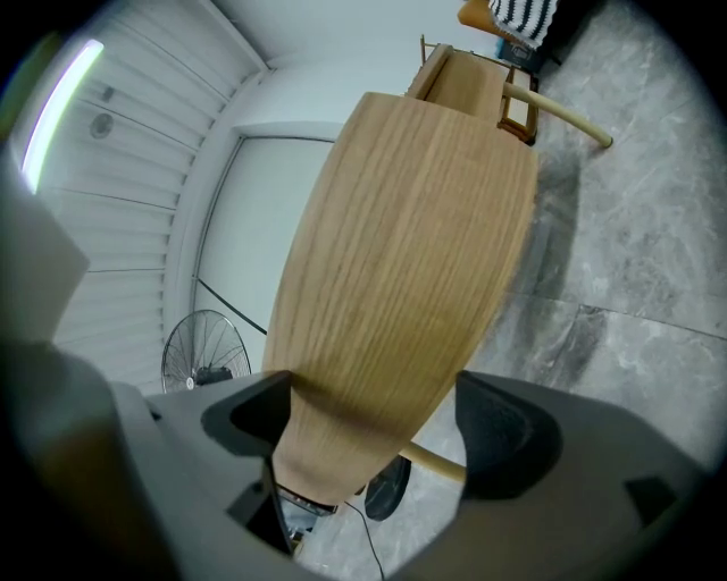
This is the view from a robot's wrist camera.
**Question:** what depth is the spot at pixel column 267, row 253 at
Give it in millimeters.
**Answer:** 1333mm.

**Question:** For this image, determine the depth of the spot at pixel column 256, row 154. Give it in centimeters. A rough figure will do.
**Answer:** 131cm.

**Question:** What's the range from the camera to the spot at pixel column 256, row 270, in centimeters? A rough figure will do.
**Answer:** 137cm.

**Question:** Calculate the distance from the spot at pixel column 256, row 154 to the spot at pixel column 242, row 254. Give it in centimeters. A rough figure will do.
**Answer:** 108cm.

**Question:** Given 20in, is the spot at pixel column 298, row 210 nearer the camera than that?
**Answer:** No.

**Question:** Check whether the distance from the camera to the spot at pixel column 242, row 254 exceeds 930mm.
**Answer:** Yes.

